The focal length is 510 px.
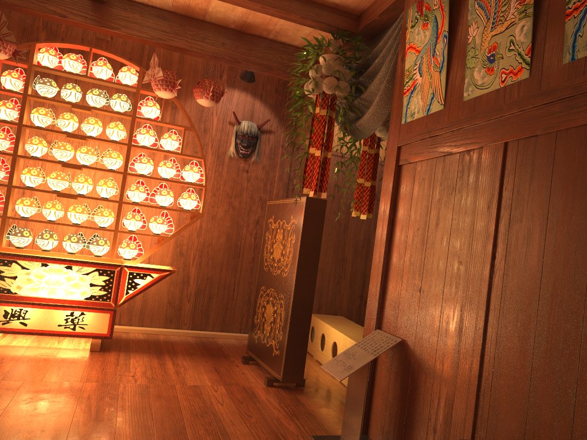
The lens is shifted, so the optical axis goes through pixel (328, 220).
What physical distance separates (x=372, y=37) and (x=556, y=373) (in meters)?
2.62

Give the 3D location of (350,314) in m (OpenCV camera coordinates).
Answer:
(0.22, 0.96, 5.18)

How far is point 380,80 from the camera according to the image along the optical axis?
10.2ft

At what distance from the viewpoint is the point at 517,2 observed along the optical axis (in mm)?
1865

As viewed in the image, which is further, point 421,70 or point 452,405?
point 421,70

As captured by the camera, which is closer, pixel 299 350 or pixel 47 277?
pixel 299 350

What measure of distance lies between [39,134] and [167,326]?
6.35 ft

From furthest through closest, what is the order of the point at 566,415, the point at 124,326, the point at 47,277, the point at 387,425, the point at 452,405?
the point at 124,326
the point at 47,277
the point at 387,425
the point at 452,405
the point at 566,415

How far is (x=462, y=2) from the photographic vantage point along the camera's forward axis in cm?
225

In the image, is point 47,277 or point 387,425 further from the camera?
point 47,277

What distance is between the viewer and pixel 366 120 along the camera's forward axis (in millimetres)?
3207

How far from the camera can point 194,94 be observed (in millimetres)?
3816

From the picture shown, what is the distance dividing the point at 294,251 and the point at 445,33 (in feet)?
5.39

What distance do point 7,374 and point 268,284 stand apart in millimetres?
1650

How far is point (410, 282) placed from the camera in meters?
2.38

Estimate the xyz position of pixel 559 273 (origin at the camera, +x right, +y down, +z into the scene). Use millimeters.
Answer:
(712, 166, 1567)

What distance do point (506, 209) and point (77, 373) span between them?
2634 millimetres

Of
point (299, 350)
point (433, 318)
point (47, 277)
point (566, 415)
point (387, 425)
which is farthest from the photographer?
point (47, 277)

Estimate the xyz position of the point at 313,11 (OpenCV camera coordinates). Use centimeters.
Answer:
(-10, -137, 333)

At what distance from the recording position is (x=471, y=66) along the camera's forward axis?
2100 millimetres

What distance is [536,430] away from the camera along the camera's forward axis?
5.13 feet

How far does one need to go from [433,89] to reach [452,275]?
0.89 meters

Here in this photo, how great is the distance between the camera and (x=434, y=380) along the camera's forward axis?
2089mm
